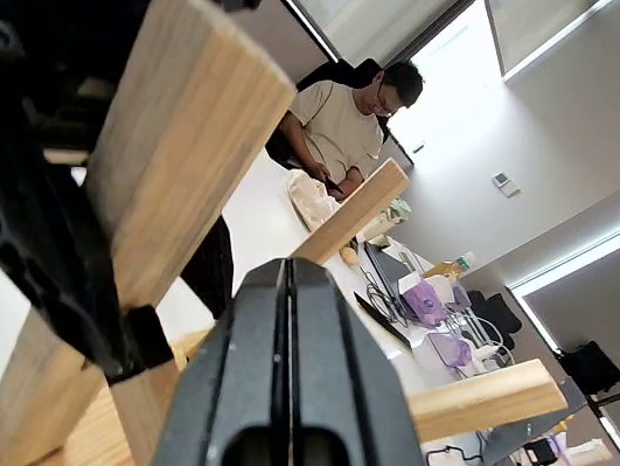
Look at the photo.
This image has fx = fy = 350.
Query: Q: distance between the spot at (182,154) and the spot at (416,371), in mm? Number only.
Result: 649
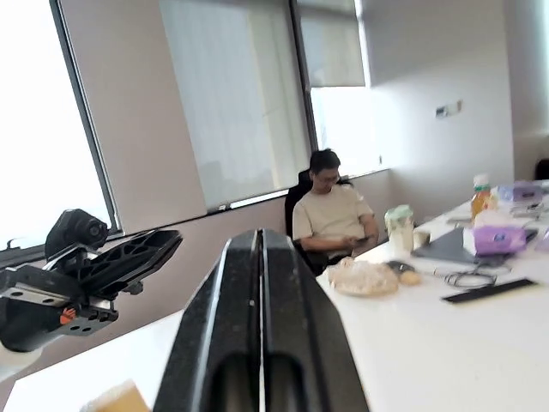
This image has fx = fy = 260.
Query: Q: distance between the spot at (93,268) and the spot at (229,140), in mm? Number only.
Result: 1521
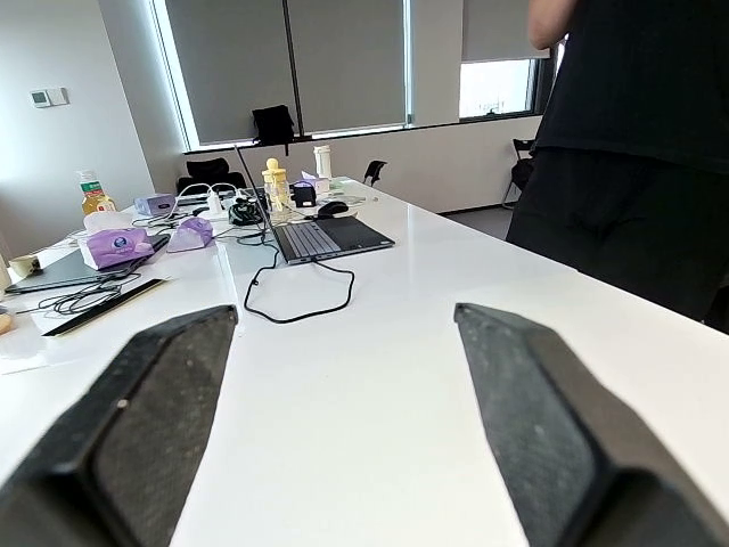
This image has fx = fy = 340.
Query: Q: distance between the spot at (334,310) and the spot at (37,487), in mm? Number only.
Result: 439
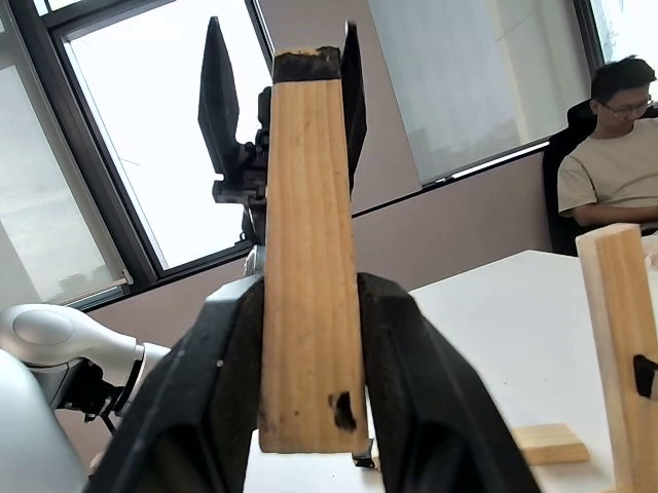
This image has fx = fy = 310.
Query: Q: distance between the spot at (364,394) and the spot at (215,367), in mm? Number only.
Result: 39
